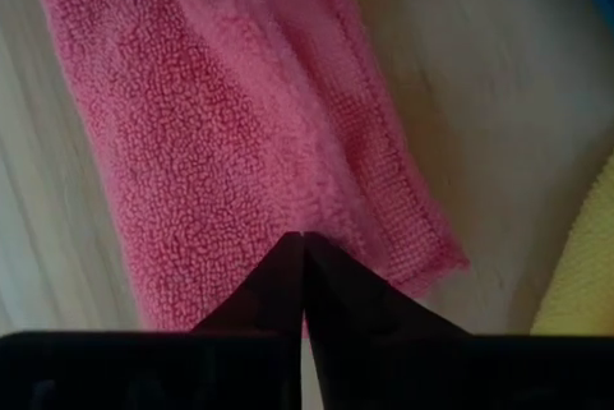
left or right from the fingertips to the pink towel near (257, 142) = left
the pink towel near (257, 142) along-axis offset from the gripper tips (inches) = 1
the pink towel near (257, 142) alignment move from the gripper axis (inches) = 1 to the left, 1 up
